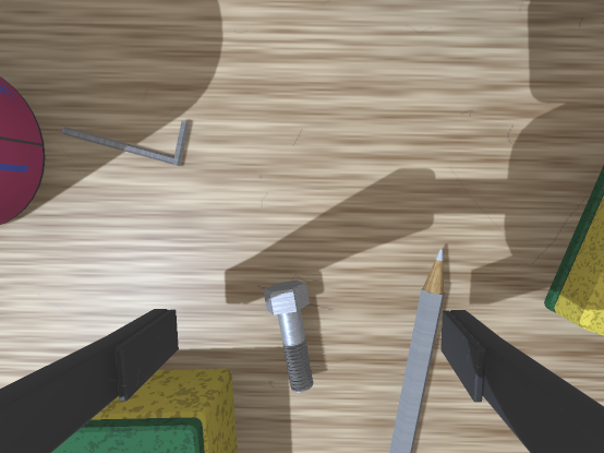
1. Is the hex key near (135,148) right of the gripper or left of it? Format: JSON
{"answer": "left"}
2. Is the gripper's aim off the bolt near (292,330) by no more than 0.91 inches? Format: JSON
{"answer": true}
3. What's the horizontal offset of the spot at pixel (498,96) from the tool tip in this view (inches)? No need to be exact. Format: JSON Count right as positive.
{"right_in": 3}
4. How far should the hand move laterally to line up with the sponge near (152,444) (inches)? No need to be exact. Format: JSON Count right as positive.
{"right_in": -2}
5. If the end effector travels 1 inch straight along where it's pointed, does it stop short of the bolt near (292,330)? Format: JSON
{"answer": false}
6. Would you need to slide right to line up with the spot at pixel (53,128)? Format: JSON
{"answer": false}
